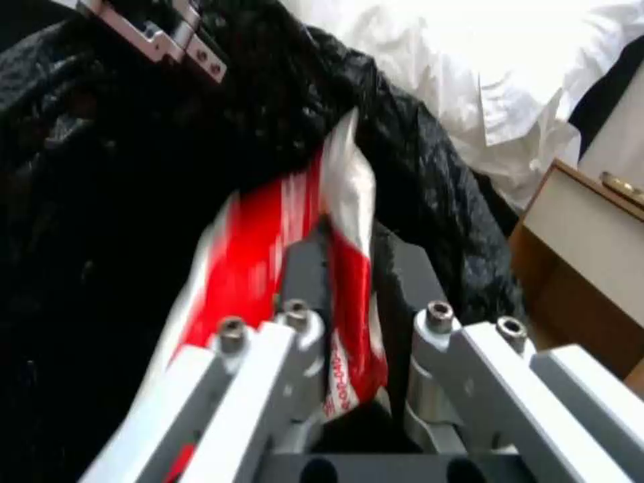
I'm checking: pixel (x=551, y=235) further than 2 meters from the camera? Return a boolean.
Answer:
false
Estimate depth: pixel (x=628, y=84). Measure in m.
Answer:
1.079 meters
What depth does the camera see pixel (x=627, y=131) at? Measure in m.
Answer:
1.067 meters
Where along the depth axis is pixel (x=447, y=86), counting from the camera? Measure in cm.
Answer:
75.5 centimeters
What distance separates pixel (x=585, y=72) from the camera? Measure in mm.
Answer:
1018 millimeters
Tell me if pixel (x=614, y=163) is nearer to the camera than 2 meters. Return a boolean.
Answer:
true
